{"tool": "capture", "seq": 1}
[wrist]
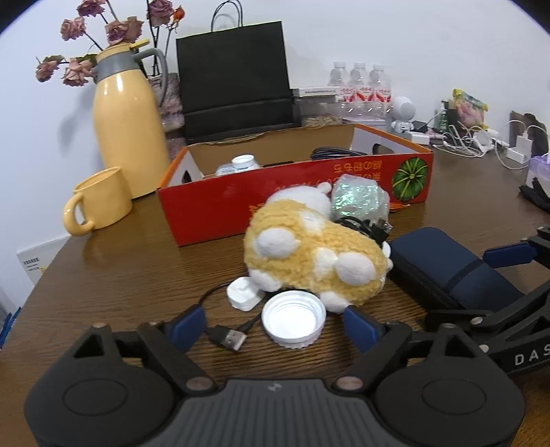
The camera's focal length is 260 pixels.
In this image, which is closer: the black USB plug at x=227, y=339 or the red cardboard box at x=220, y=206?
black USB plug
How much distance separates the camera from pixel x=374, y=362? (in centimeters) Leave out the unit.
6.9
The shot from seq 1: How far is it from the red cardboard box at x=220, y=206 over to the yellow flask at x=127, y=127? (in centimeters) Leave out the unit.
29.0
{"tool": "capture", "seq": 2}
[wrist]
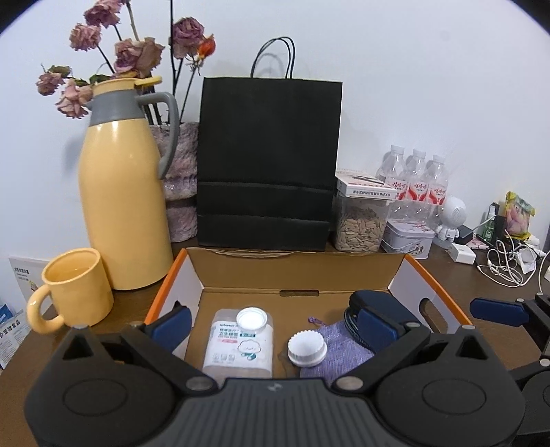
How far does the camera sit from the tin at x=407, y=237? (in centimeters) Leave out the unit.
47.1
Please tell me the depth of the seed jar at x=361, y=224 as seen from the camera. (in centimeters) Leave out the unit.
47.5
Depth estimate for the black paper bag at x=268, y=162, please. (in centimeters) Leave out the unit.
43.6
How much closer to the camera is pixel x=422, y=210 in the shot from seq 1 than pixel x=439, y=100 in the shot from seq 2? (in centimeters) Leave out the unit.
17.5
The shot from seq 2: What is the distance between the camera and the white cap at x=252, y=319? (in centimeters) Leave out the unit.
24.1
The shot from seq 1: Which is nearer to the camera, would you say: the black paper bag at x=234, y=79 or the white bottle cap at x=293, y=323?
white bottle cap
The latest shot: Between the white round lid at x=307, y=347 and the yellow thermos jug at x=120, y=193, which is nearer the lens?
white round lid
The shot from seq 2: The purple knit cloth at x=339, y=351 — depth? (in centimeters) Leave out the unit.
24.0
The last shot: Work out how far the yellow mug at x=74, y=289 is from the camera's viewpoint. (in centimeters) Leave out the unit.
23.7
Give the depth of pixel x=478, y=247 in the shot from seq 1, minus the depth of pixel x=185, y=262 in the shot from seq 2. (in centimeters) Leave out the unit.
-10.5
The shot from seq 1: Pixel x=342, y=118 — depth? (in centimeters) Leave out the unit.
60.6
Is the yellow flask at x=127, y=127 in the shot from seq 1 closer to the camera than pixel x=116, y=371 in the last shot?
Nope
